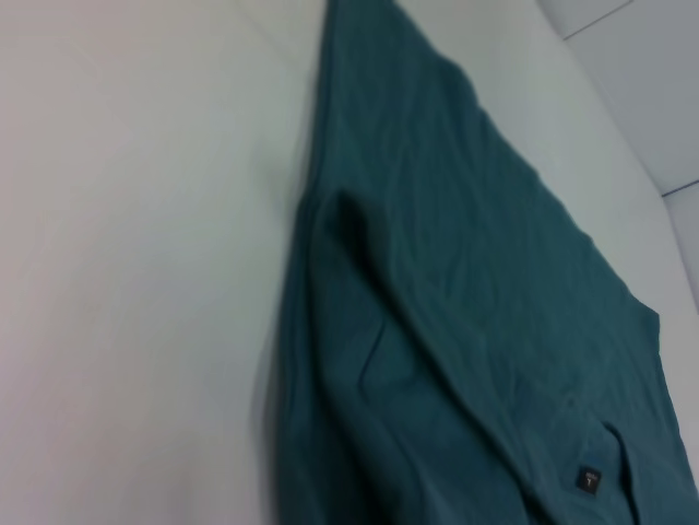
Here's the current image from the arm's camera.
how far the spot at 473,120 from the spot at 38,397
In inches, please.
15.9 in

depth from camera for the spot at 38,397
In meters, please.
0.171 m

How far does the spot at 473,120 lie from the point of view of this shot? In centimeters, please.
50.5 cm

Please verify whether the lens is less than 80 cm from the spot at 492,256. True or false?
True

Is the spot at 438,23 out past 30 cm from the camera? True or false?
True

